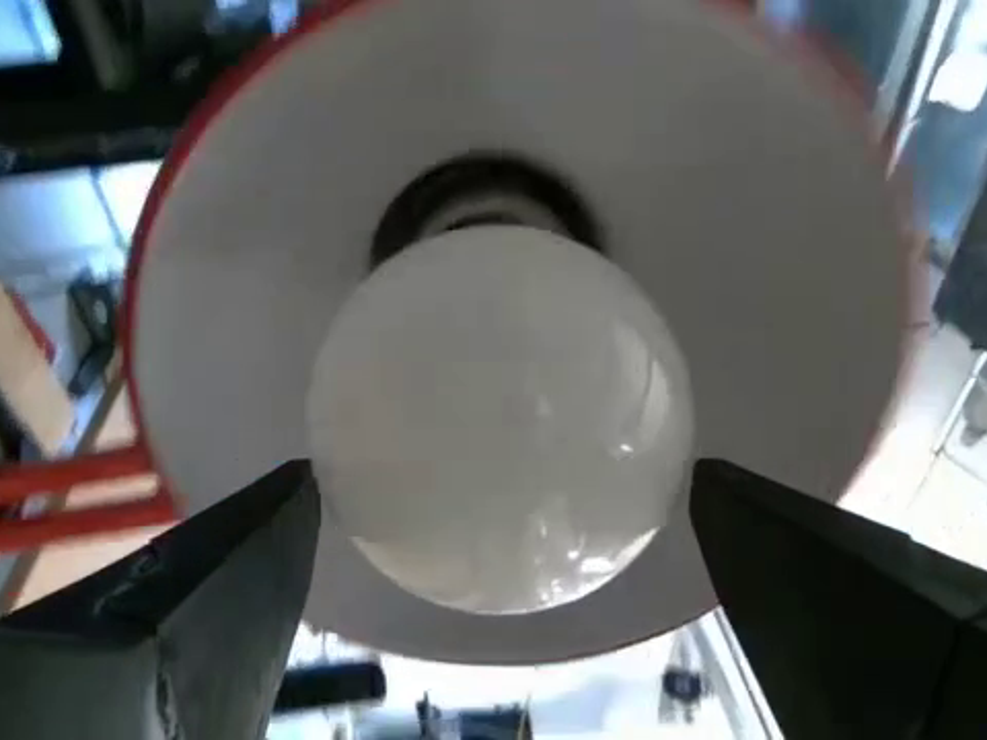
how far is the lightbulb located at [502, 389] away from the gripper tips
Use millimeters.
20 mm
